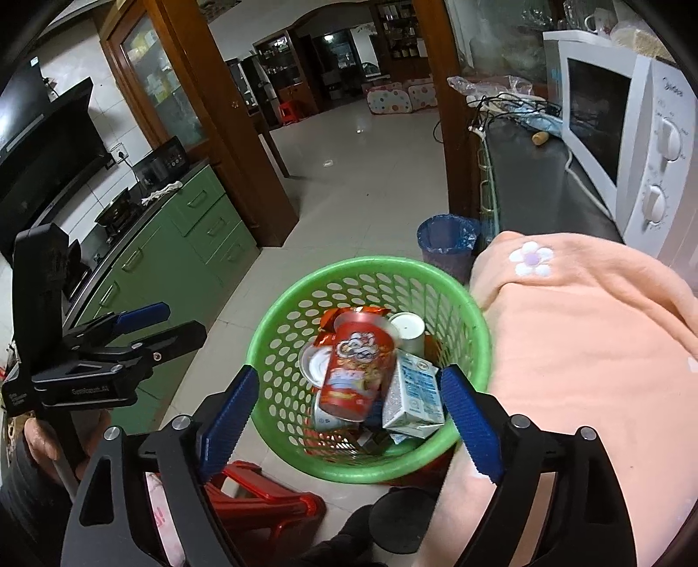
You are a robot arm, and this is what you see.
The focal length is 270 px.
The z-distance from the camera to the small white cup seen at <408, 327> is 0.359 metres.
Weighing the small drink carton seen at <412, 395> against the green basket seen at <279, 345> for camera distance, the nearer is the small drink carton.
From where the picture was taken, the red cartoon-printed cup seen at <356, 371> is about 0.284 metres away.
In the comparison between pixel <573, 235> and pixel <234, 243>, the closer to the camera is pixel <573, 235>.
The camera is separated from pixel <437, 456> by 0.185 metres.
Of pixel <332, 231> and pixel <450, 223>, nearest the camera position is pixel <450, 223>.
